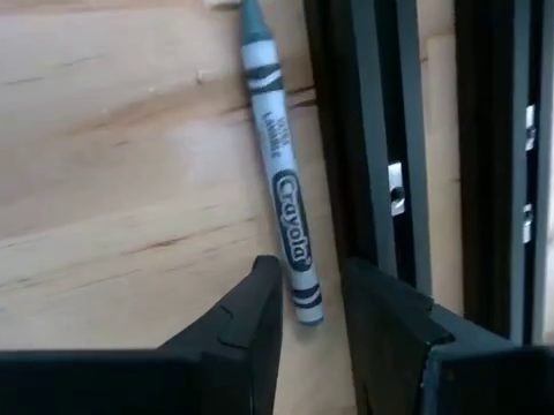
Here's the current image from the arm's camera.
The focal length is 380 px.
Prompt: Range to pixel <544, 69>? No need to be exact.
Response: 5 inches

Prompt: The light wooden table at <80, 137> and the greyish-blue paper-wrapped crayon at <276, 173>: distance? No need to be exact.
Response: 2 inches

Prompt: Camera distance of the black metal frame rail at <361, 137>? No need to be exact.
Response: 4 inches

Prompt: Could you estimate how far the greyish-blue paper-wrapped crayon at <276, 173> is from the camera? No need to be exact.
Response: 4 inches

